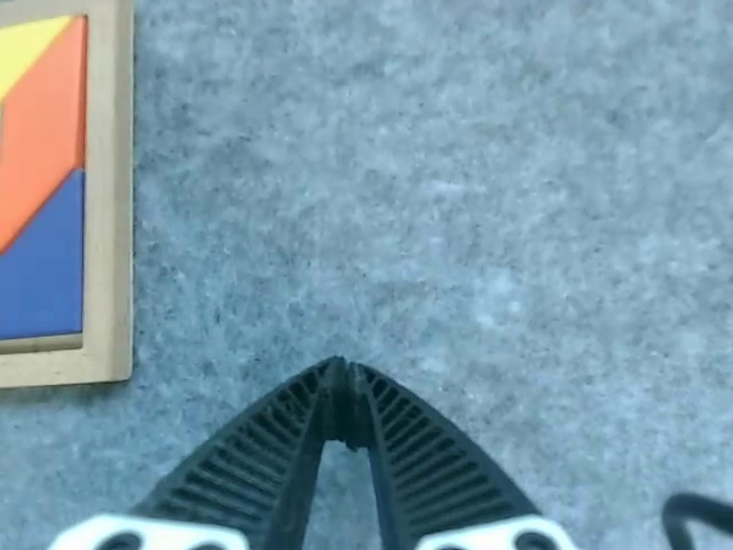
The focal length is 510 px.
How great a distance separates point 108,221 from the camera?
0.15 metres

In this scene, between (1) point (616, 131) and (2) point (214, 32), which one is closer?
(1) point (616, 131)

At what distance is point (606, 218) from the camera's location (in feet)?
0.44

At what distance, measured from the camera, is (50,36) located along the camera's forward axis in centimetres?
15.7

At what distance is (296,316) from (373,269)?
2.5 cm

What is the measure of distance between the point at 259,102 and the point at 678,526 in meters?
0.16

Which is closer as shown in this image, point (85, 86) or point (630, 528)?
point (630, 528)

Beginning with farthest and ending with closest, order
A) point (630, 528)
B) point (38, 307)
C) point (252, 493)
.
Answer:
point (38, 307)
point (630, 528)
point (252, 493)

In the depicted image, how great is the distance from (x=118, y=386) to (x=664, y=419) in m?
0.14

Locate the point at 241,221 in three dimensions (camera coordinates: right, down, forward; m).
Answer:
(-0.040, -0.015, 0.149)

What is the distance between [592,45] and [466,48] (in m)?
0.03

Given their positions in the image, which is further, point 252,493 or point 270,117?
point 270,117

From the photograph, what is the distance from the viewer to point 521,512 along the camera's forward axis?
0.270 ft

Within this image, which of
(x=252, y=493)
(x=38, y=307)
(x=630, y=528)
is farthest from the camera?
(x=38, y=307)

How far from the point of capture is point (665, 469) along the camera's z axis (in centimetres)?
12.4

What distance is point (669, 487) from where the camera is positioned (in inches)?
4.85

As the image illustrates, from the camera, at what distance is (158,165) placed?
0.510 ft

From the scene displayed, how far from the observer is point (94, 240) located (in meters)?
0.15

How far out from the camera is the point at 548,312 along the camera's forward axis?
0.13 meters

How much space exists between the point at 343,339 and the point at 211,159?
0.07 m

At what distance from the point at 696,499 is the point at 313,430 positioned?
9.2 cm

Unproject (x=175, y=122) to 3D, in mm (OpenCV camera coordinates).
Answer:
(-62, -46, 157)

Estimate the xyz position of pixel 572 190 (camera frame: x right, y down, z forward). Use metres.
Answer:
(0.051, -0.022, 0.137)
